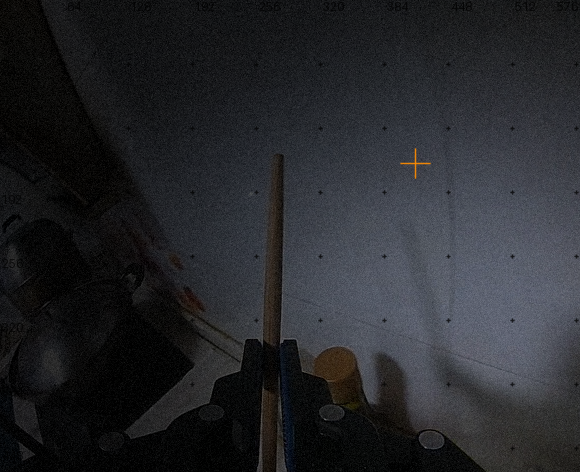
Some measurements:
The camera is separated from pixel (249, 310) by 39 cm.
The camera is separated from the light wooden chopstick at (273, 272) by 12 cm.
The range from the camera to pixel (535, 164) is 10 cm.
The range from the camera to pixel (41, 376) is 43 cm.
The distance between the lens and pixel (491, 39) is 8 cm.
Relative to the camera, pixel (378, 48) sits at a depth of 11 cm.
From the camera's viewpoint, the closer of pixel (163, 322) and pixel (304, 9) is pixel (304, 9).
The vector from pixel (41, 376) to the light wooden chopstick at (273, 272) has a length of 60 cm.
